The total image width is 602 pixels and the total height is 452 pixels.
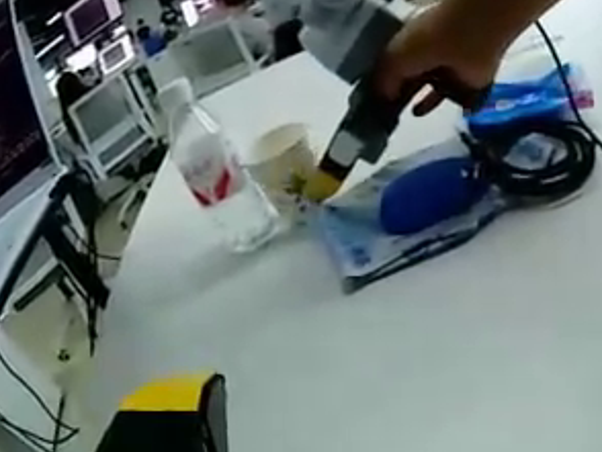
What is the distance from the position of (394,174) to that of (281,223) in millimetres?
122

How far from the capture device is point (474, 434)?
201 mm

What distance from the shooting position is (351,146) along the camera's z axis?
32.9 cm

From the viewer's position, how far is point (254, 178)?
1.314ft

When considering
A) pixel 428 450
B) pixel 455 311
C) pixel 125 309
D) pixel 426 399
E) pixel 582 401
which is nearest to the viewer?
pixel 582 401

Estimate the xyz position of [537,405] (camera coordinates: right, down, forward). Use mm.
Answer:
(118, 100, 193)

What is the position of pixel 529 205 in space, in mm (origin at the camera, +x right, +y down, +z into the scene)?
(179, -15, 309)

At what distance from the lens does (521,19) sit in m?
0.220

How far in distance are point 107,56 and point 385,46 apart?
11.821 feet

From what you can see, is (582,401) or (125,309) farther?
(125,309)

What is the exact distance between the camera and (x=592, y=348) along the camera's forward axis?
0.197 metres

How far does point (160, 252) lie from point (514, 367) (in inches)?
17.49

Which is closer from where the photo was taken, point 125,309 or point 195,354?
point 195,354

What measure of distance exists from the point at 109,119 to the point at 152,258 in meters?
2.507

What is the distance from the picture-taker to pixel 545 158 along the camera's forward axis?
1.058ft

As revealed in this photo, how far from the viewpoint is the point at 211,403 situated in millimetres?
105

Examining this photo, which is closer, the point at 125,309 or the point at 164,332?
the point at 164,332

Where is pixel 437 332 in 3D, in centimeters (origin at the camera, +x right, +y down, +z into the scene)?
(8.5, 7.0, 26.5)

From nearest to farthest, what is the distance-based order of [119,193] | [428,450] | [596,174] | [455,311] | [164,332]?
[428,450] < [455,311] < [596,174] < [164,332] < [119,193]

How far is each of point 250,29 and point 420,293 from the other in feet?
7.792

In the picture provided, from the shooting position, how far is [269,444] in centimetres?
25.9

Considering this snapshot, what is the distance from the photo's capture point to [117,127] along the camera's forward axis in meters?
2.701

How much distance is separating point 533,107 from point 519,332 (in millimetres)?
239
